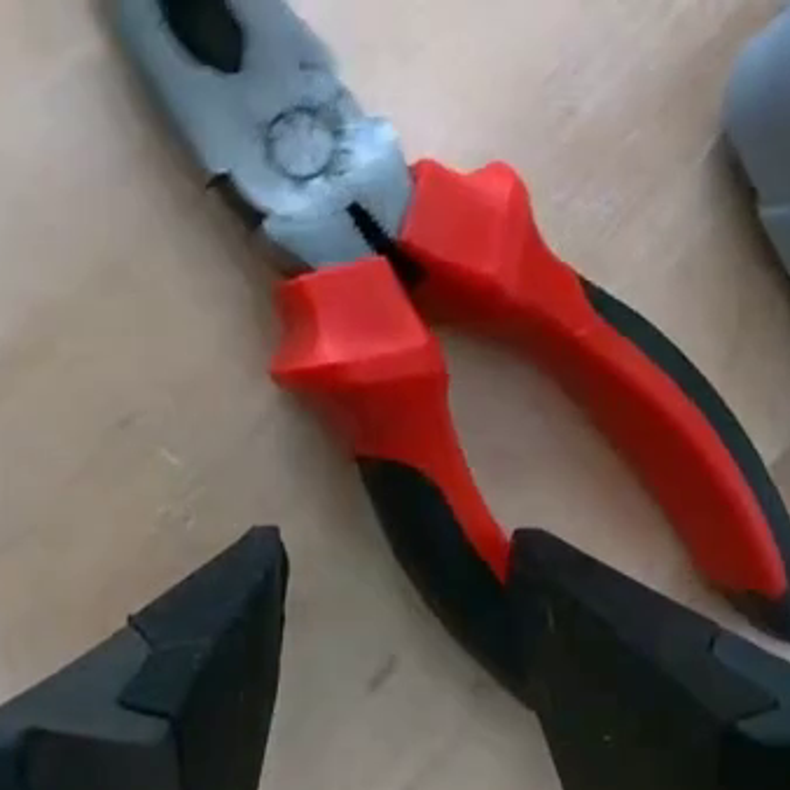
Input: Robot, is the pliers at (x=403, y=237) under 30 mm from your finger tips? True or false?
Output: false
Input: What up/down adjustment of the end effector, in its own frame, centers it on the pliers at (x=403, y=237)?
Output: up: 45 mm
